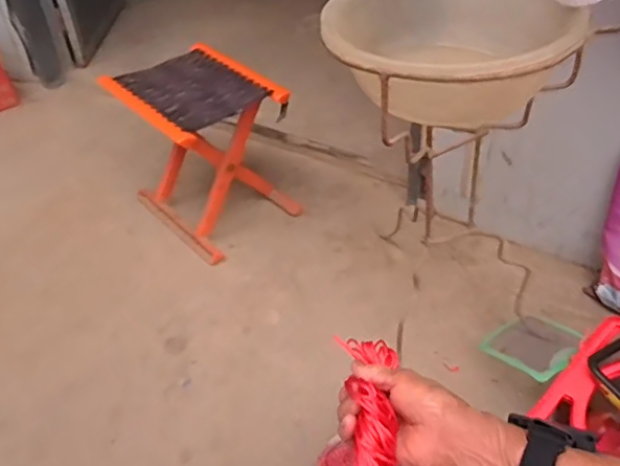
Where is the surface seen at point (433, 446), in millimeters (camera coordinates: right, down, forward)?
(95, 164, 442)

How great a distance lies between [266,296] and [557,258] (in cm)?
63.7

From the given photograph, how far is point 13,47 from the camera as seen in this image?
5.925 feet

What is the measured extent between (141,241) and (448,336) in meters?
0.732

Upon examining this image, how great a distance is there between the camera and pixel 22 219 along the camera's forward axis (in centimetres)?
156.4

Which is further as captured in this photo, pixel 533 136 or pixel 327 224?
pixel 327 224

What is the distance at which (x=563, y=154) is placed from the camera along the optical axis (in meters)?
1.111

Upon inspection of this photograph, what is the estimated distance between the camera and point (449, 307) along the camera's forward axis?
1153mm

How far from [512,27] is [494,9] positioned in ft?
0.133

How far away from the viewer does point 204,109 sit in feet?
3.702

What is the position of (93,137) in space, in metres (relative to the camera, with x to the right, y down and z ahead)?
(-0.633, -0.283, 1.808)

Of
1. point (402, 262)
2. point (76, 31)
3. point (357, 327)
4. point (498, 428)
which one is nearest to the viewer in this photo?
point (498, 428)

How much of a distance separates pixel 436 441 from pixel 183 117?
85.5cm

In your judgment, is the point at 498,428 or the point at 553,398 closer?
the point at 498,428

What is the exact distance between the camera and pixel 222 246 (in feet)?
4.333

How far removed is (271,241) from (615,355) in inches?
29.18

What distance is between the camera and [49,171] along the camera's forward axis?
1762mm

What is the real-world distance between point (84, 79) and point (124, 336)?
110.6 centimetres

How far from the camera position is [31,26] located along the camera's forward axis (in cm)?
177.5

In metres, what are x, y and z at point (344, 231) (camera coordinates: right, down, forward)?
(0.080, -0.002, 1.305)

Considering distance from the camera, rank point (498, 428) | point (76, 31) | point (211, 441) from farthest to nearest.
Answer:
point (76, 31) → point (211, 441) → point (498, 428)

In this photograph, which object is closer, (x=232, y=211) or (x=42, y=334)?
(x=42, y=334)

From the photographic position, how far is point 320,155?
1.513 meters
